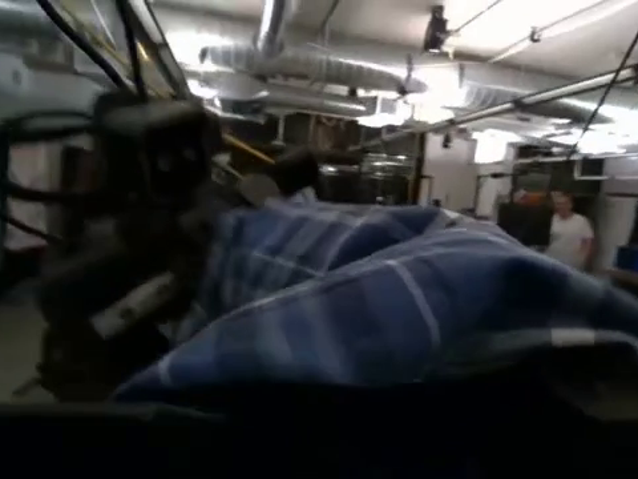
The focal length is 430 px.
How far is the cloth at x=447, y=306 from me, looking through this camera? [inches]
3.1
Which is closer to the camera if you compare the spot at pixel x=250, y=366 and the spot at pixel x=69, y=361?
spot at pixel x=250, y=366
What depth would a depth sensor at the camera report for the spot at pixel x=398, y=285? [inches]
3.1
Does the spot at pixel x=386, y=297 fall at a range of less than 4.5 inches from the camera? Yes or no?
yes
